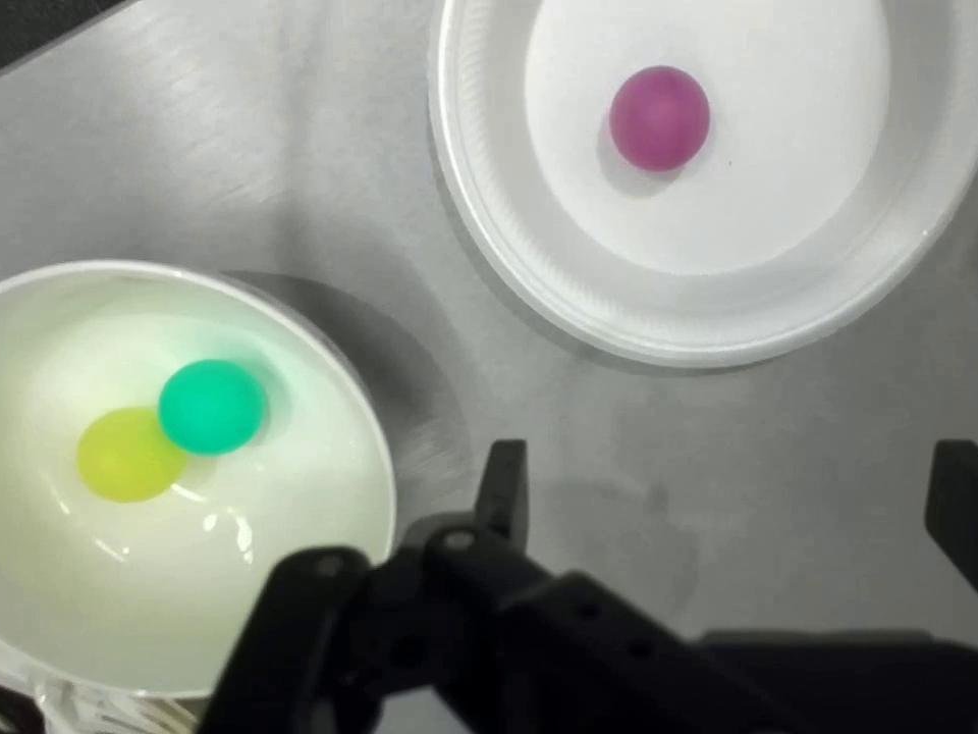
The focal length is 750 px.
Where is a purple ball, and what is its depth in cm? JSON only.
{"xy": [660, 118], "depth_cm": 27.8}
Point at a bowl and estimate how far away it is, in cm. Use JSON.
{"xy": [29, 346], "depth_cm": 28.4}
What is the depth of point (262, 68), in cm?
29.3
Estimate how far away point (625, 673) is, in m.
0.082
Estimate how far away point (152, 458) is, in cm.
30.7
